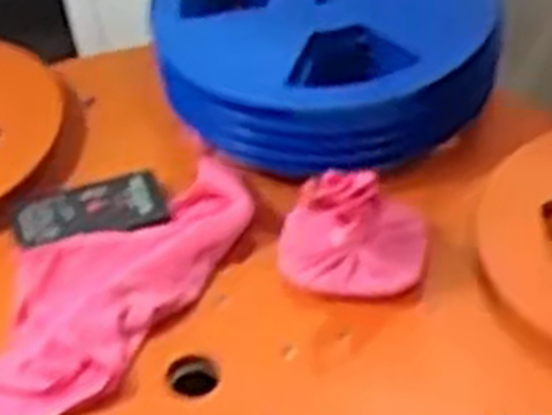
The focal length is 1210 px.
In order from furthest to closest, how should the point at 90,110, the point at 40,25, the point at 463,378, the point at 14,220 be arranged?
the point at 40,25 > the point at 90,110 > the point at 14,220 > the point at 463,378

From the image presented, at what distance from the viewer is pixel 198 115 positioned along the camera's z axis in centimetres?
105.1

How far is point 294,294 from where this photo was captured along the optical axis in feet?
3.21

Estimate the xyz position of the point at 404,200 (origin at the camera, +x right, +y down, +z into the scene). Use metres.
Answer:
(0.111, -0.006, 1.042)

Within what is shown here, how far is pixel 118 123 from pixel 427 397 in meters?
0.44

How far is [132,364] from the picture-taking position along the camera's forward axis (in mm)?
951

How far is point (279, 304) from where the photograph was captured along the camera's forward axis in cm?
97.4

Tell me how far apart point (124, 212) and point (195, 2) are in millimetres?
214

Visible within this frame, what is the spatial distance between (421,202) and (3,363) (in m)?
0.36

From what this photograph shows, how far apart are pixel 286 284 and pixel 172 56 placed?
0.24m

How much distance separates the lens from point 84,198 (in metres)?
1.05

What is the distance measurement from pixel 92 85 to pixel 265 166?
22.8cm

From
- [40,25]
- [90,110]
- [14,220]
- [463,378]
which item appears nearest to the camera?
[463,378]

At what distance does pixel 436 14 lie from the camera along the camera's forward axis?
107.7 centimetres

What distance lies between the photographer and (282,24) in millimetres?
1099

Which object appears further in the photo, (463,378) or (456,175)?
(456,175)

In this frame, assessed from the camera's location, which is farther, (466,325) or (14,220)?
(14,220)

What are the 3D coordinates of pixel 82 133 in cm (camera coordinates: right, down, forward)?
(-18.5, -7.1, 118.5)

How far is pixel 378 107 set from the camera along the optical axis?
40.12 inches

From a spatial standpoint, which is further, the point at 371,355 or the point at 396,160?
the point at 396,160

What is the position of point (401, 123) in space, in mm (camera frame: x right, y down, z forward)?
(107, -72, 1036)

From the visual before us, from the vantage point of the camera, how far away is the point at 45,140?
1.10m

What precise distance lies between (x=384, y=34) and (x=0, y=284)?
1.265 ft
